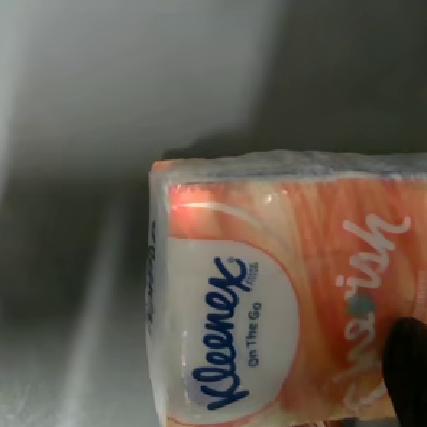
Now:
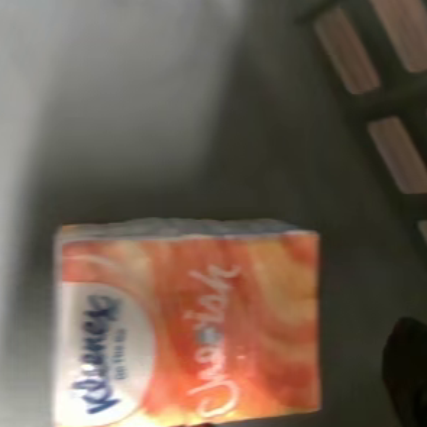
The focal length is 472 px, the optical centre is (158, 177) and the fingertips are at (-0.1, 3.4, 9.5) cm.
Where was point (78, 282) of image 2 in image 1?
[199, 240]
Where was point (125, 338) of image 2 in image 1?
[261, 314]
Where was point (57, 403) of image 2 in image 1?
[160, 392]
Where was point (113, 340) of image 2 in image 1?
[246, 317]
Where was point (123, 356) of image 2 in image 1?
[258, 337]
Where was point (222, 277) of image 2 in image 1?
[384, 231]
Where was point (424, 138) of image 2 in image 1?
out of view
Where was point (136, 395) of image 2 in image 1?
[272, 386]
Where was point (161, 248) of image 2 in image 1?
[306, 192]
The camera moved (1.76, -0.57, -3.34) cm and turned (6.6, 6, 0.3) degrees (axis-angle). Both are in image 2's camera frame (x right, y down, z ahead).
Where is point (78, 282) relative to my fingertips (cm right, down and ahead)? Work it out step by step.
Same point in image 1: (199, 240)
Lens distortion: small
With the camera's turn undone = (199, 240) rotated by (-6.6, -6, -0.3) degrees = (150, 296)
Disparity in x = 150 - 78 = 72 px
Pixels from centre = 150 - 158 = -8 px
Depth = (focal length × move right - pixels from centre × move ahead) / disparity = (472 × 1.76 - (-8) × (-3.34)) / 72 = (830.72 - 26.72) / 72 = 804 / 72 = 11.2 cm
Right of the camera = (x - centre x) × depth / focal length = (78 - 158) × 11.2 / 472 = -1.9 cm
Down from the camera = (y - centre y) × depth / focal length = (282 - 177) × 11.2 / 472 = 2.5 cm
Offset = (right, down, depth) - fingertips = (-1.9, 2.5, 11.2) - (-0.1, 3.4, 9.5) = (-1.8, -0.9, 1.7) cm
If I closed now, would that point be between the fingertips? no
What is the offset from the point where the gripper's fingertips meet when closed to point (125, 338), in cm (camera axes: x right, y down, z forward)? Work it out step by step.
Same point in image 1: (261, 314)
Lens distortion: small
With the camera's turn undone = (261, 314) rotated by (-6.6, -6, -0.3) degrees = (214, 372)
Disparity in x = 214 - 125 = 89 px
Pixels from centre = 214 - 158 = 56 px
Depth = (focal length × move right - pixels from centre × move ahead) / disparity = (472 × 1.76 - 56 × (-3.34)) / 89 = (830.72 - (-187.04)) / 89 = 1017.76 / 89 = 11.4 cm
Right of the camera = (x - centre x) × depth / focal length = (125 - 158) × 11.4 / 472 = -0.8 cm
Down from the camera = (y - centre y) × depth / focal length = (338 - 177) × 11.4 / 472 = 3.9 cm
Offset = (right, down, depth) - fingertips = (-0.8, 3.9, 11.4) - (-0.1, 3.4, 9.5) = (-0.7, 0.5, 1.9) cm
If I closed now, would that point be between the fingertips? no
